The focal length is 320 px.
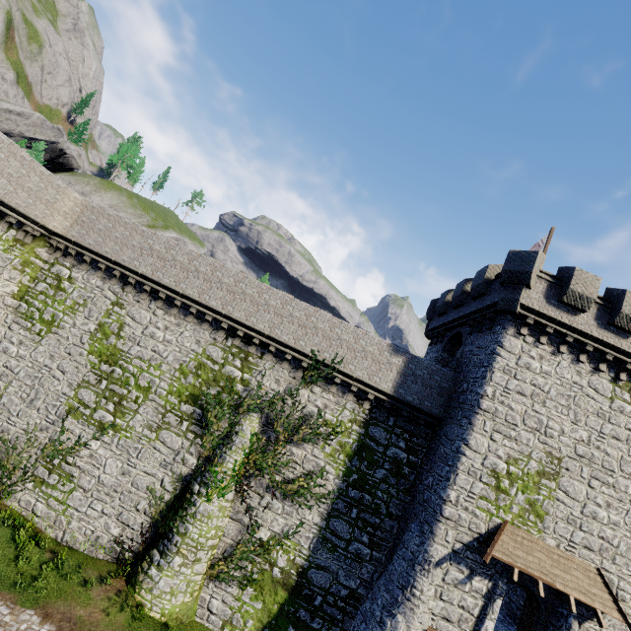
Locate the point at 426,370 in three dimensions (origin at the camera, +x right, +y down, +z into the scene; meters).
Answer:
(6.11, 3.02, 17.39)

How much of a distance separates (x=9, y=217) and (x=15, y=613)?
56.3 ft

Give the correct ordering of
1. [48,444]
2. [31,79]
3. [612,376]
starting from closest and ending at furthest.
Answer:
1. [612,376]
2. [48,444]
3. [31,79]

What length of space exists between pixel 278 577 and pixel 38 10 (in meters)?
110

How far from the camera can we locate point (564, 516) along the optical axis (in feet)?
45.3

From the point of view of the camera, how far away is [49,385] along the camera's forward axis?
56.0 feet

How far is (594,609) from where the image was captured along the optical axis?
12500mm

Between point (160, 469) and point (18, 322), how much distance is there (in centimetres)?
1153

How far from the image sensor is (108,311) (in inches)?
707

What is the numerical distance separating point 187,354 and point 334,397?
8533 millimetres

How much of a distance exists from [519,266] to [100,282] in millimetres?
22658

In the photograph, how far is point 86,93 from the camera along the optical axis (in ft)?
249

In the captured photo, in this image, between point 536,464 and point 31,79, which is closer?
point 536,464

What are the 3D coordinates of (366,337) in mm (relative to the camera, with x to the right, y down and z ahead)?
(2839, 1240, 17641)

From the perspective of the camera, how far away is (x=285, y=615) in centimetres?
1529

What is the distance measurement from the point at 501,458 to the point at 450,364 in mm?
7877

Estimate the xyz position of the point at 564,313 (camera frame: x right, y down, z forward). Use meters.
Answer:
(11.98, -0.12, 15.18)

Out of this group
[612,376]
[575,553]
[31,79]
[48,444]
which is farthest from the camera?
[31,79]

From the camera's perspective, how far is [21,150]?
15062 millimetres

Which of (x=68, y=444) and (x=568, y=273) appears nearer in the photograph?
(x=568, y=273)

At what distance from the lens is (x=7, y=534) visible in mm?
14078

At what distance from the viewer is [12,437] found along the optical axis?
1648 centimetres

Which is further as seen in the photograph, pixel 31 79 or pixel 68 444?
pixel 31 79
